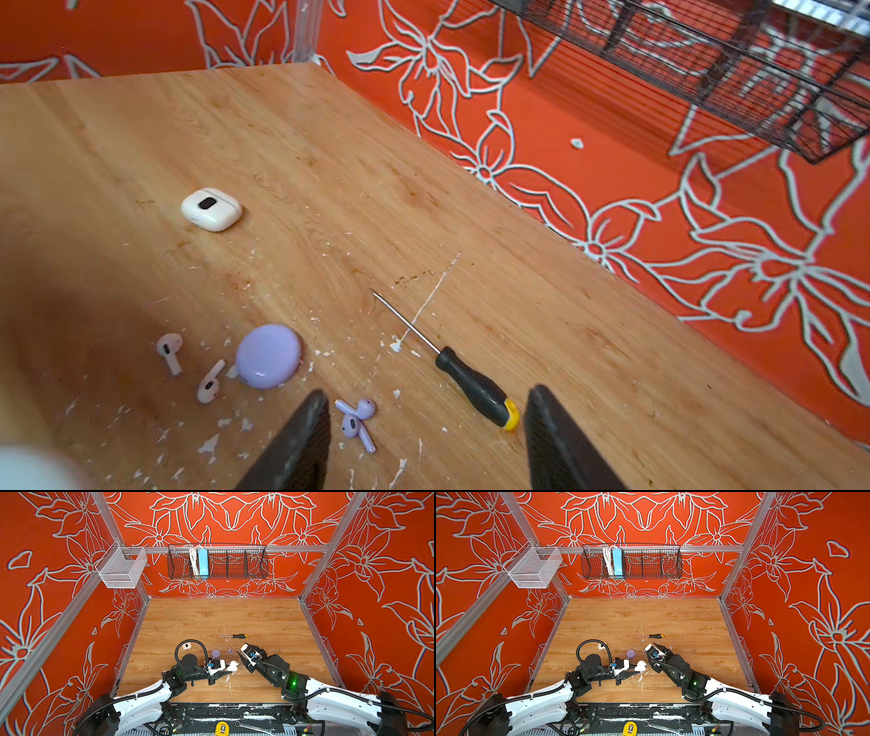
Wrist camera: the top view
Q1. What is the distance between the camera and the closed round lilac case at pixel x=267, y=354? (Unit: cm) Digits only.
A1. 29.0

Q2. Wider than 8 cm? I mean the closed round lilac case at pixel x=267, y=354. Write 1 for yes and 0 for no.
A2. 0

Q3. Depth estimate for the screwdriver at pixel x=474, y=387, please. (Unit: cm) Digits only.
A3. 33.1

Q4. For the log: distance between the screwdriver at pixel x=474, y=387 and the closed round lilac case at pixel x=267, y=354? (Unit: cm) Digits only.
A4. 18.4

